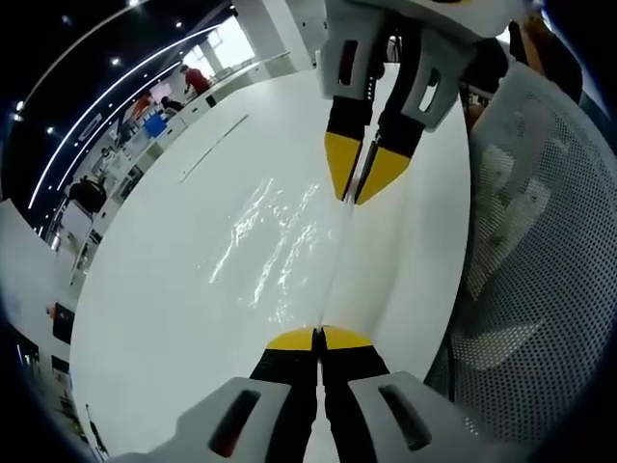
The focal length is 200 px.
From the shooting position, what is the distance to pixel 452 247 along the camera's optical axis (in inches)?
6.44

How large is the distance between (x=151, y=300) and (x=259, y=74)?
3.333m

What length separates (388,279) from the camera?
17.1 cm

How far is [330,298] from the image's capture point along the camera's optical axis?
0.178 metres

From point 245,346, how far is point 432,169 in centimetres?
29.6

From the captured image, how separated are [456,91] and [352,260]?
0.546ft

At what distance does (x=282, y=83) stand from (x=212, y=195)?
0.661 m

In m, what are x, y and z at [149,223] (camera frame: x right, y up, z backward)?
(-0.414, 0.023, -0.396)

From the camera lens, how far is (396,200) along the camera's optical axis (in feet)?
0.696

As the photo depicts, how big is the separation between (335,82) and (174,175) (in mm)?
602

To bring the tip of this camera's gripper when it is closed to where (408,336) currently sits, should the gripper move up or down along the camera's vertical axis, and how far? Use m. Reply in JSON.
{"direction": "down", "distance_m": 0.034}

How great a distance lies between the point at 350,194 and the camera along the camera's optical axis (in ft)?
0.493

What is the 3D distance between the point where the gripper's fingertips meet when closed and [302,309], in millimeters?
60

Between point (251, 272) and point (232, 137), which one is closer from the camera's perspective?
point (251, 272)

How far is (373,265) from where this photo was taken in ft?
0.598

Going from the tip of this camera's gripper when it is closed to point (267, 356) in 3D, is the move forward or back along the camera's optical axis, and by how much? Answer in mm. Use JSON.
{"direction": "back", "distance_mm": 47}

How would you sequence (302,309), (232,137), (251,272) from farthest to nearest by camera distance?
(232,137), (251,272), (302,309)

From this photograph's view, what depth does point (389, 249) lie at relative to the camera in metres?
0.185

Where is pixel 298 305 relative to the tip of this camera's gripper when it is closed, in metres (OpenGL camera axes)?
(-0.011, -0.018, -0.059)

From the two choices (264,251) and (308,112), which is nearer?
(264,251)

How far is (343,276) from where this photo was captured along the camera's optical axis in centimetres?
18.6

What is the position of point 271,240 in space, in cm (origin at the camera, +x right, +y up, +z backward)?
(-4.9, -1.0, -23.6)

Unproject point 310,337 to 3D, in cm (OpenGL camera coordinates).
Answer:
(-0.1, -5.3, -9.5)

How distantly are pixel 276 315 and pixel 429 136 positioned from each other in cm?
32.1

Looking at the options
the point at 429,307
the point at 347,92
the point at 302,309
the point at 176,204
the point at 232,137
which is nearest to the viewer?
the point at 347,92

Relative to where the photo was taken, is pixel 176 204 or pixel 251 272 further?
pixel 176 204

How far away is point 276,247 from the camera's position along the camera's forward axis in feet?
0.749
